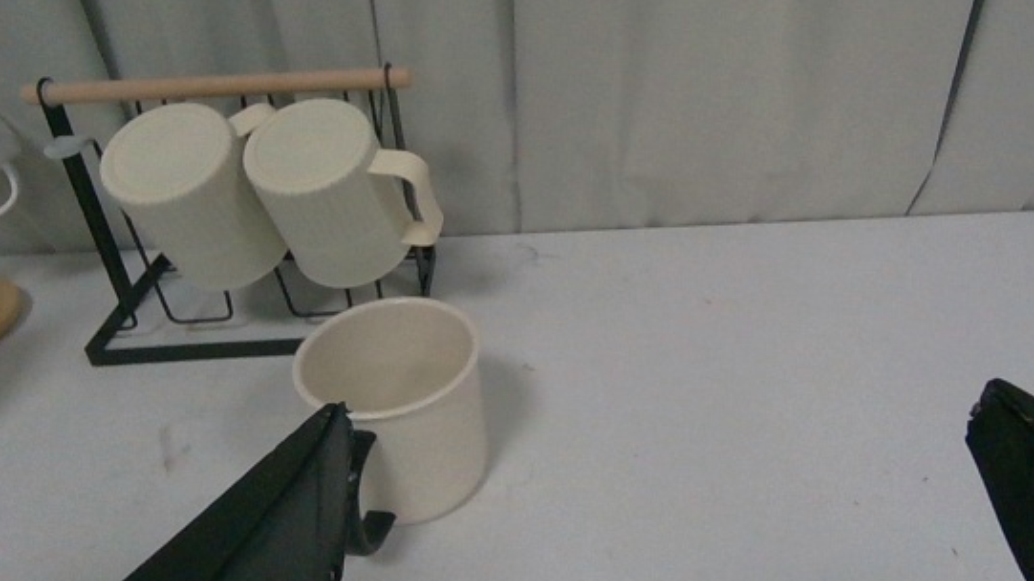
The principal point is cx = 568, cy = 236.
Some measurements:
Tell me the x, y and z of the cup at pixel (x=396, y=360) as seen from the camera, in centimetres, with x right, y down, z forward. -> (-10.1, 7.2, 44.6)
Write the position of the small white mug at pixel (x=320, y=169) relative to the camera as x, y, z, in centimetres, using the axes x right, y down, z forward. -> (-13.9, -3.8, 42.4)
